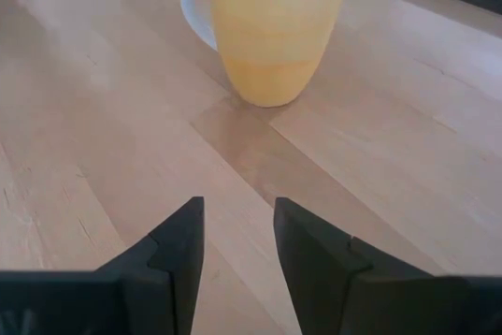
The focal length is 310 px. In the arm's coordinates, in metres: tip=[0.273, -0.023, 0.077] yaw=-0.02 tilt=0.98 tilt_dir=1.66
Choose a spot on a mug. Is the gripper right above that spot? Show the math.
Mug: pixel (267, 34)
Going straight down, the gripper lands at: (252, 284)
Offset right in the picture ≈ 0.023 m
Offset up in the picture ≈ 0.122 m
Picture right, in the arm's axes = (cos(yaw), sin(yaw)) = (cos(-0.02), sin(-0.02)) = (1.000, -0.020)
Picture up, in the arm's axes = (-sin(yaw), cos(yaw)) = (0.020, 1.000)
Move = offset right × picture right + offset up × picture up = 0.023 × (1.000, -0.020) + 0.122 × (0.020, 1.000) = (0.025, 0.122) m
Goal = tip + move = (0.273, -0.023) + (0.025, 0.122) = (0.298, 0.099) m
Length of the move = √(0.025² + 0.122²) = 0.125 m
Lined up (within 0.02 m)? 0.125 ≥ 0.02, so no
